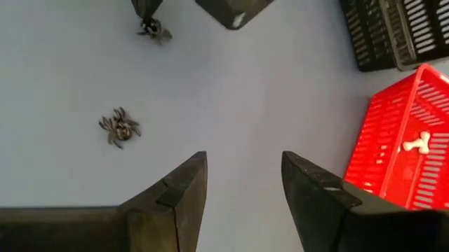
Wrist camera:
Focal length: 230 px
Operator: Please find the distance between the red basket at column 403, row 175 and the gripper's fingertips.
A. 0.238 metres
B. 0.511 metres
Robot: A. 0.238 metres
Operator: remaining end effector advance to the small dark spider at column 121, row 126?
A. 0.139 metres
B. 0.081 metres
C. 0.236 metres
Robot: B. 0.081 metres
Operator: Does the small dark spider at column 121, row 126 appear on the left or right relative to the tool tip?
A. right
B. left
Robot: B. left
